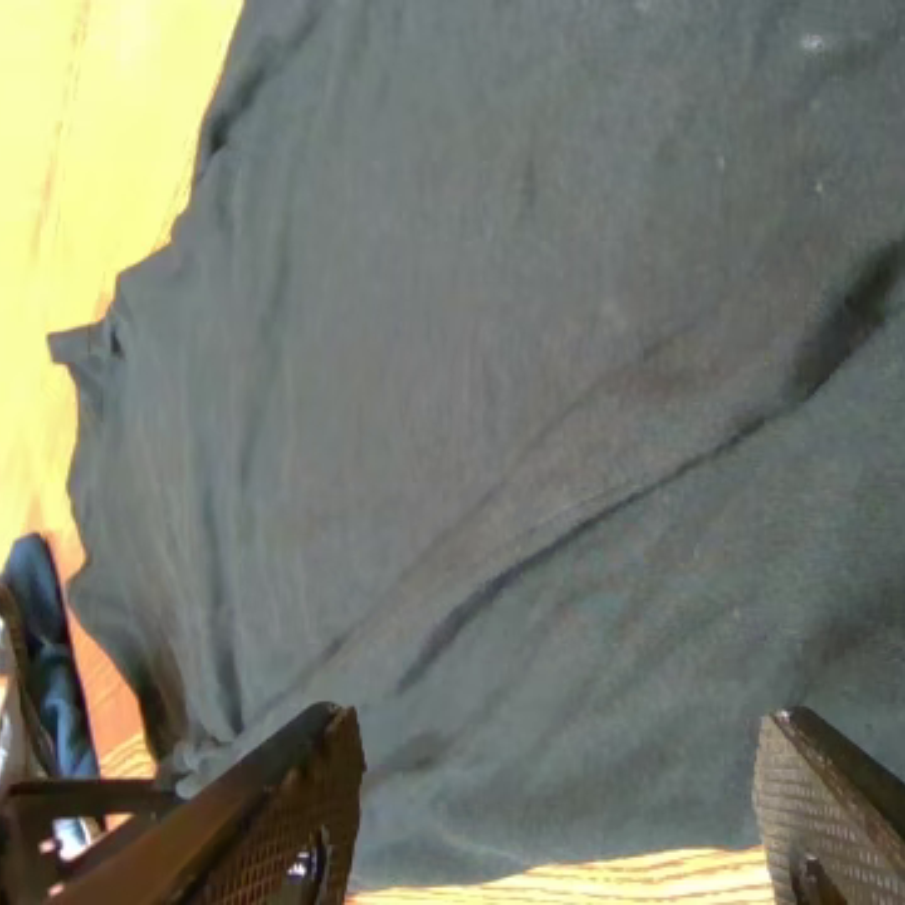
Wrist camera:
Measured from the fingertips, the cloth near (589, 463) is 4 inches away.
